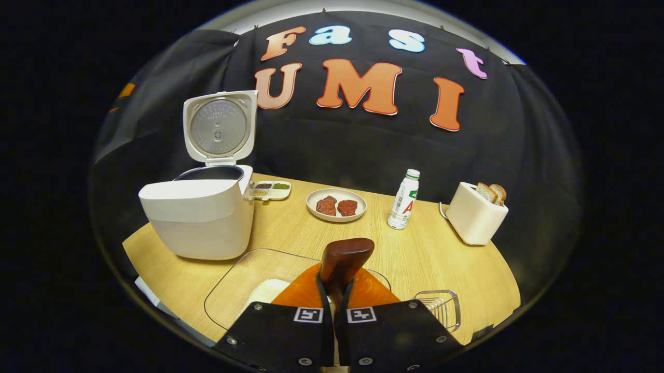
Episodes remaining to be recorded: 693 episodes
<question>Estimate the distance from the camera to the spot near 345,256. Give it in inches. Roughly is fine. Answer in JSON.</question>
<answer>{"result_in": 4}</answer>
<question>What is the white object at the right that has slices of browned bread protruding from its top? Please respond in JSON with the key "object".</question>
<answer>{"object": "toaster"}</answer>
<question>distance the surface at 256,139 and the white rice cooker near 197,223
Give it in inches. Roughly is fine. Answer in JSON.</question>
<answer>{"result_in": 31}</answer>
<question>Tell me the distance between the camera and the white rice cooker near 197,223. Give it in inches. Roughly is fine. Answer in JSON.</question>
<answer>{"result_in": 7}</answer>
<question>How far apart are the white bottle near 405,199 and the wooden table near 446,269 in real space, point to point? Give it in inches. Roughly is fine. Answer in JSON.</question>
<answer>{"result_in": 9}</answer>
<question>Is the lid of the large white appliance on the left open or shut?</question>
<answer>The lid of the appliance is open.</answer>
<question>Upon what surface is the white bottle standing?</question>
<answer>A light wooden table</answer>
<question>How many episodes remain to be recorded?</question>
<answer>693 episodes</answer>
